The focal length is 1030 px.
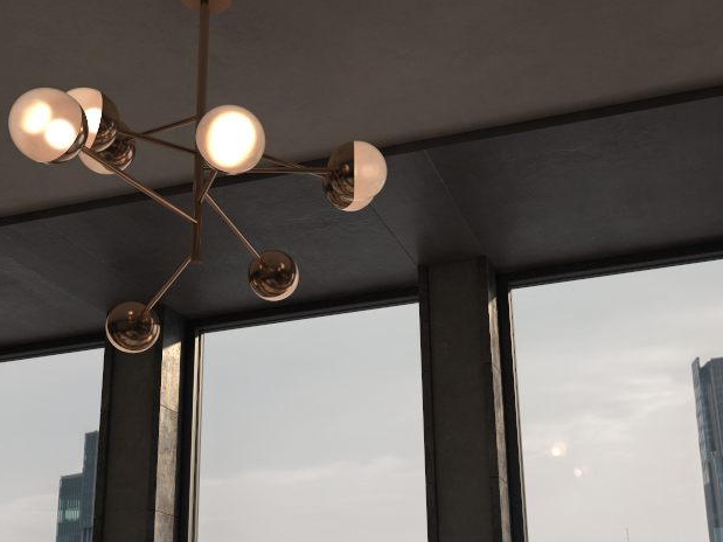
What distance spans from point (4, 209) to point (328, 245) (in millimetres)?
1556

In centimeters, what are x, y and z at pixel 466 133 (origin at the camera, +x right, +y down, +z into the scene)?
(45, -58, 445)

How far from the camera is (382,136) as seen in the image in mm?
4483

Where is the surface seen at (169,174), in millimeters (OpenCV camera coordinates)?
(-856, -427, 4784)

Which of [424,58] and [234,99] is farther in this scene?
[234,99]

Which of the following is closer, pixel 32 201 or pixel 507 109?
pixel 507 109

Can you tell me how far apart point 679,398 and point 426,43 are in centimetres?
239

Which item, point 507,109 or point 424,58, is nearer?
point 424,58

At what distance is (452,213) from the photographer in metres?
5.04

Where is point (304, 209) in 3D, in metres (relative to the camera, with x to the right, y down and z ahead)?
(-0.27, -0.29, 5.00)

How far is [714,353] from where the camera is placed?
5.17 m

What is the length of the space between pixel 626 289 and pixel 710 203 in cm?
71

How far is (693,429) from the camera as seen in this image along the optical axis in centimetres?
507

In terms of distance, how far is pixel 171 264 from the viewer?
5.57 meters

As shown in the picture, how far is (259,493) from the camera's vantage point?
576cm

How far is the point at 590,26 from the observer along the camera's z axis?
149 inches

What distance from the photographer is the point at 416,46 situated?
390 centimetres

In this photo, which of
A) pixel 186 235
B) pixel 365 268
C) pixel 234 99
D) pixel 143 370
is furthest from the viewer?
pixel 143 370

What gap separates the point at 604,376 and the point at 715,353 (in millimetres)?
579

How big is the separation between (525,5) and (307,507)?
3083 millimetres

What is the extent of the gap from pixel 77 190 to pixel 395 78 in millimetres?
1701

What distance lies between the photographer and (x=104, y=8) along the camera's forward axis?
372cm

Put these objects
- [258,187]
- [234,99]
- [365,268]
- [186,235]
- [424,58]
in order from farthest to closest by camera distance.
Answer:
[365,268]
[186,235]
[258,187]
[234,99]
[424,58]
